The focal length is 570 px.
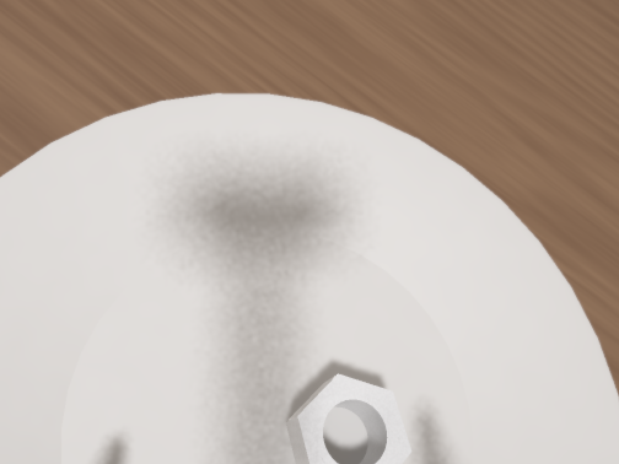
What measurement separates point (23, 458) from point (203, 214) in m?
0.094

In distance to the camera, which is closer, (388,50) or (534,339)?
(534,339)

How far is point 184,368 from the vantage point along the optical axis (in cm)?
18.2

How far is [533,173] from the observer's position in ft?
0.853

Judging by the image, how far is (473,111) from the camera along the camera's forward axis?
267mm

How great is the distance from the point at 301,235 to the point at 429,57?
120 mm

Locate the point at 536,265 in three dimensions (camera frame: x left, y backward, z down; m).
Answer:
(-0.086, -0.217, 0.013)

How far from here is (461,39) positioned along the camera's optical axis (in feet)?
0.935

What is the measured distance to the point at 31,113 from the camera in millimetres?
210

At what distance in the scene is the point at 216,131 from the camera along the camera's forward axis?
0.684 feet

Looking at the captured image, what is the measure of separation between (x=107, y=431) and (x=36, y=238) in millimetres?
64

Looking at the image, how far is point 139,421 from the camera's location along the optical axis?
0.563 ft

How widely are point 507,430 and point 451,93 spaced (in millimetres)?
151

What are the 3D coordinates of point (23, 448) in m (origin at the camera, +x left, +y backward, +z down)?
(0.081, -0.158, 0.062)

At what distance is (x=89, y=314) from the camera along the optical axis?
180 millimetres
